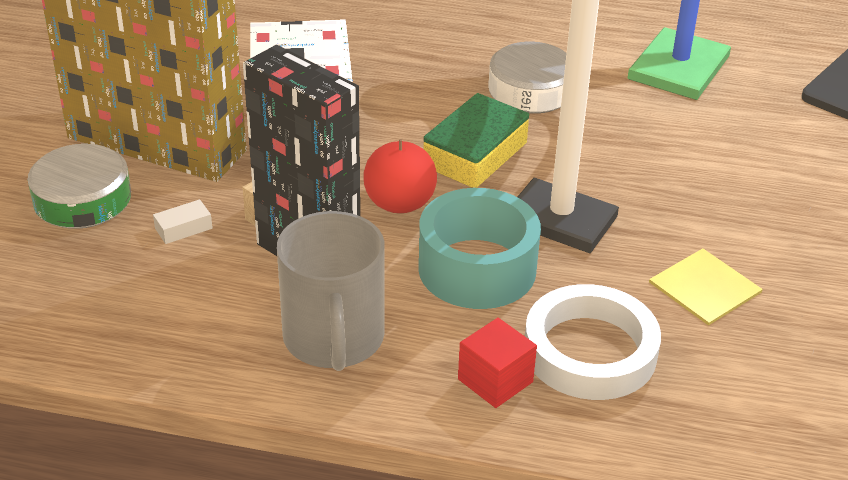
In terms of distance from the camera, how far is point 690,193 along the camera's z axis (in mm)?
1180

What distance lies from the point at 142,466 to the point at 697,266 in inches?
41.23

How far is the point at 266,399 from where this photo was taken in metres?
0.974

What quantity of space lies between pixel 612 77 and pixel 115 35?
19.78 inches

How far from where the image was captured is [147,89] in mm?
1142

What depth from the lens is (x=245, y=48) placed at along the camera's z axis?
1.354 meters

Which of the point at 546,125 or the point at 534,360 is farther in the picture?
the point at 546,125

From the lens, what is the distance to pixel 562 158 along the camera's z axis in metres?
1.091

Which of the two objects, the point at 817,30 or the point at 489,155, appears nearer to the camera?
the point at 489,155

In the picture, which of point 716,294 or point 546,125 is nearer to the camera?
point 716,294

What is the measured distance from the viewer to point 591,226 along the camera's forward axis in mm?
1117

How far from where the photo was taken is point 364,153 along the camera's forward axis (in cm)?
121.7

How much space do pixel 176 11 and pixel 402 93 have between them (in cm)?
29.0

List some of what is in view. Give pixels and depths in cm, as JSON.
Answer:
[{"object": "can", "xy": [79, 186], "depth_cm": 111.1}]

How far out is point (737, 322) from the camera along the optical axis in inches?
41.34

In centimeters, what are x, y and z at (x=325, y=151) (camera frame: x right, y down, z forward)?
(-7.4, -6.7, 98.0)

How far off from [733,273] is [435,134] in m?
0.293

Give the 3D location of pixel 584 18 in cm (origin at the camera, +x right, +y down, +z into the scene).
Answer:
(12.4, -17.1, 100.4)
